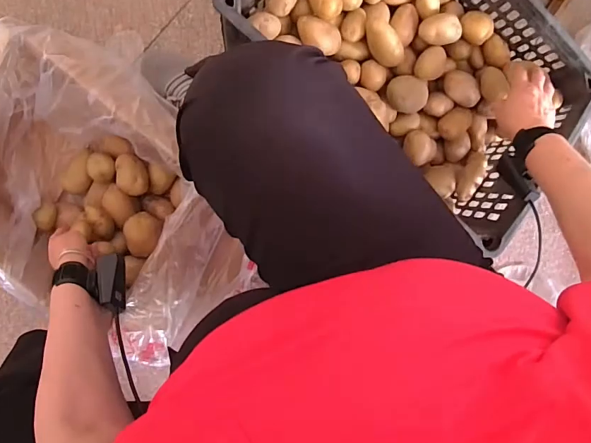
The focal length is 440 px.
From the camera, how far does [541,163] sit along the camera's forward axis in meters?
0.44

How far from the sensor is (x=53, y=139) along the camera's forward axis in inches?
26.36

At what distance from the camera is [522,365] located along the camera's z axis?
19.6 centimetres

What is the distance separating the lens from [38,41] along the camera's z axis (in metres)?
0.50

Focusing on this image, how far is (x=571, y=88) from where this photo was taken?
54.8cm

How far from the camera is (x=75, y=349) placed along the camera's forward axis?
0.38 m

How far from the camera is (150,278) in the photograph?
21.80 inches

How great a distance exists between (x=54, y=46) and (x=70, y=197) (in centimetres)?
28.1

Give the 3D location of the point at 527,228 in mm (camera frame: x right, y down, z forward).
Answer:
(477, 28, 811)

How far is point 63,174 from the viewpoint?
0.68 meters

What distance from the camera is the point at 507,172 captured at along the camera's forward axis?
1.700 feet

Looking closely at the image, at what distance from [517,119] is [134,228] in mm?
565

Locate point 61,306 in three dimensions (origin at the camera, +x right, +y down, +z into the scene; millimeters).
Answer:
(-255, 101, 420)

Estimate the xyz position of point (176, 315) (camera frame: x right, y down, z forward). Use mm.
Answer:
(-170, 137, 595)
